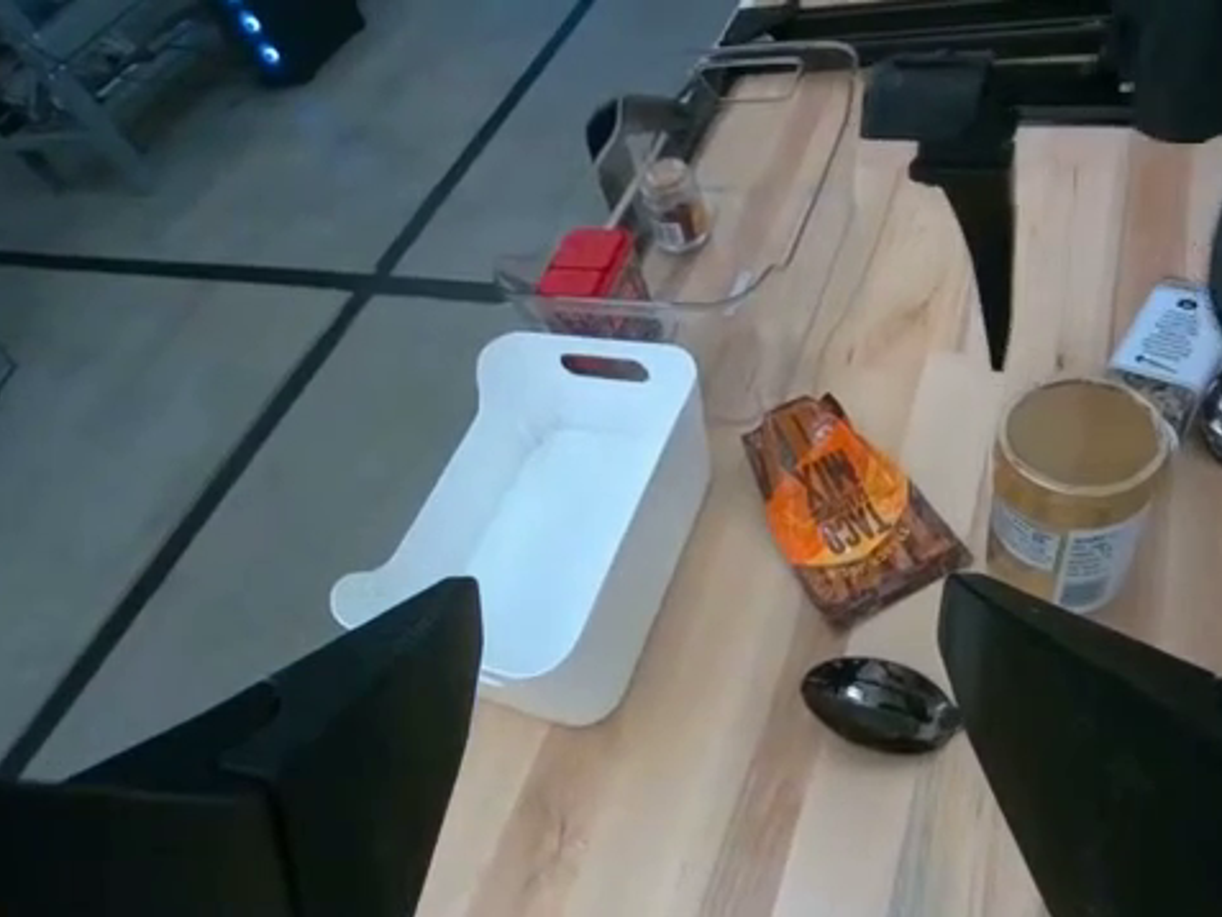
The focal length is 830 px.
If the two vertical halves of the frame changed places, would the orange snack packet near column 867, row 541 be found to the right of the centre line? No.
If the seasoning bottle near column 675, row 201 drifted to the left in the image and the orange snack packet near column 867, row 541 didn't move, would the two get closer horizontally? No.
